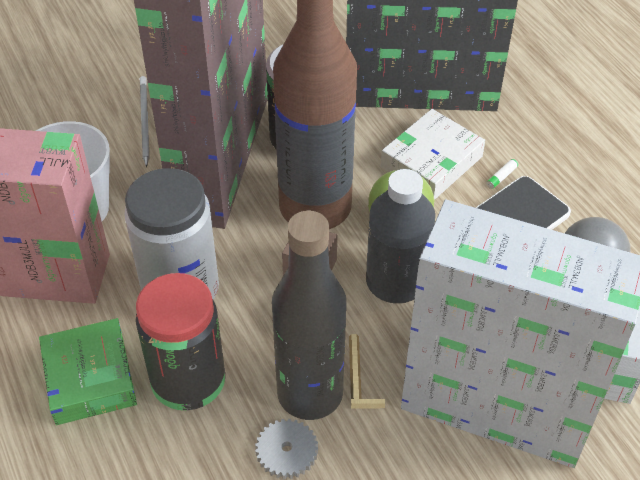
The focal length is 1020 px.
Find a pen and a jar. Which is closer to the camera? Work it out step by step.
Pen: at (144, 120), depth ~ 113.5 cm
Jar: at (180, 341), depth ~ 82.7 cm
Comparison: 82.7 < 113.5
Closer to the camera: jar
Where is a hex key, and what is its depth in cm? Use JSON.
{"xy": [357, 378], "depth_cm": 92.4}
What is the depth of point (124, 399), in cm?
90.2
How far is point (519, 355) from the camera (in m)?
0.786
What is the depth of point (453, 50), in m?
1.090
